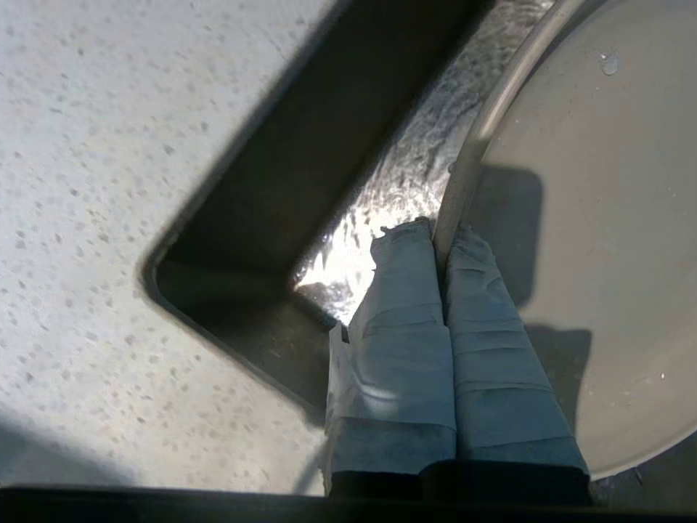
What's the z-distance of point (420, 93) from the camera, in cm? 43.3
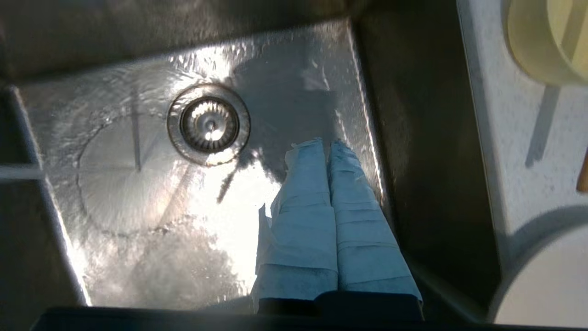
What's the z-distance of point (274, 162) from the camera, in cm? 46.6
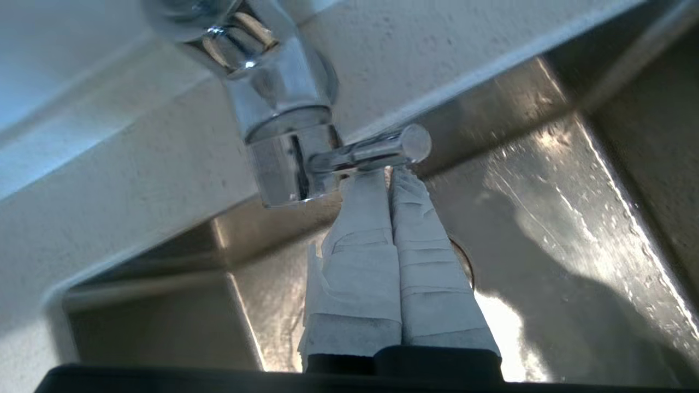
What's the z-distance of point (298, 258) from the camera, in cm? 49.0
